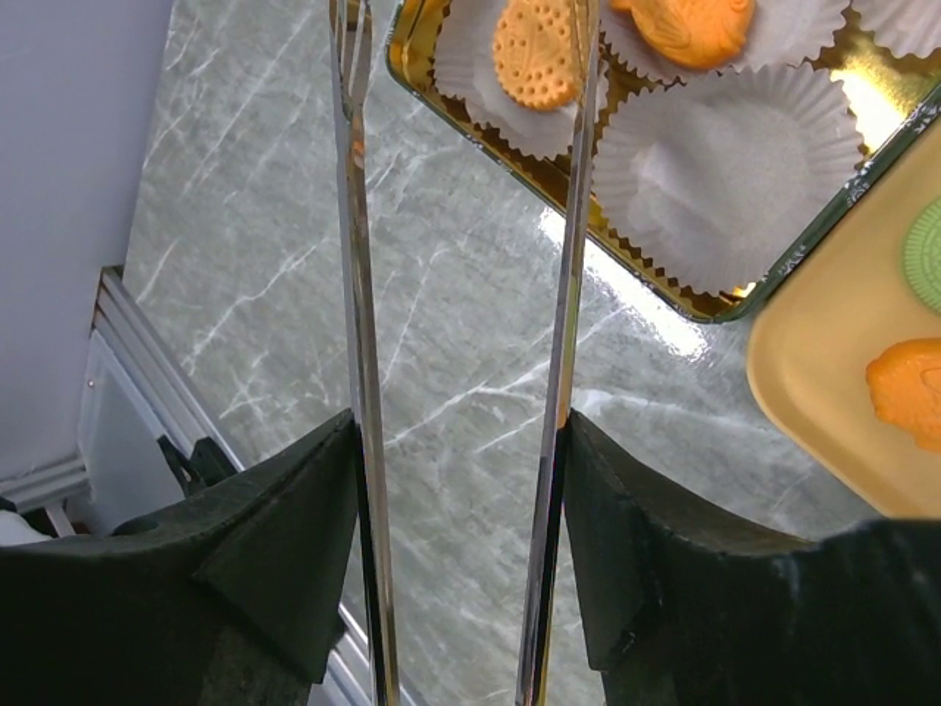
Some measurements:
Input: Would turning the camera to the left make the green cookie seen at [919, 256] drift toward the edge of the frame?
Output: Yes
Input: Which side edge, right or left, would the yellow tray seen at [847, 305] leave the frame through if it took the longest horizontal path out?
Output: Left
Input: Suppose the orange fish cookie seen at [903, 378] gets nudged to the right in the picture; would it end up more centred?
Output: No
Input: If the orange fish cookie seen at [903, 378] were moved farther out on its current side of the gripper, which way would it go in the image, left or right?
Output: Right
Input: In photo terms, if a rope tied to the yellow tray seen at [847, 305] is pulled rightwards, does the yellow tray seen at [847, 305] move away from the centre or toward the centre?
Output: Away from the centre
